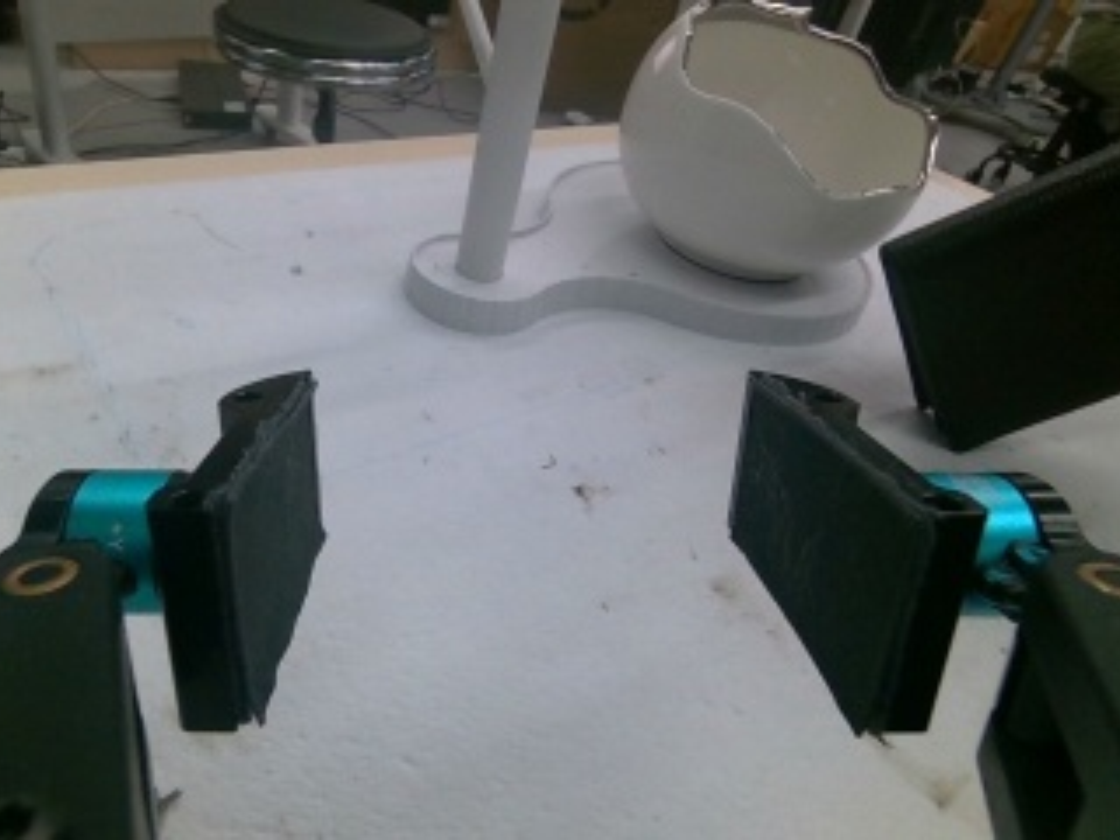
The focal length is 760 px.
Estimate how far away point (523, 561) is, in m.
0.217
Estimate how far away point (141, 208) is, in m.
0.336
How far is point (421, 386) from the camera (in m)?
0.271
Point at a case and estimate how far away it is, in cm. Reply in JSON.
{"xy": [1069, 281], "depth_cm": 25.9}
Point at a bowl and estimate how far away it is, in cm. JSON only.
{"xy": [775, 148], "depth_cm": 28.9}
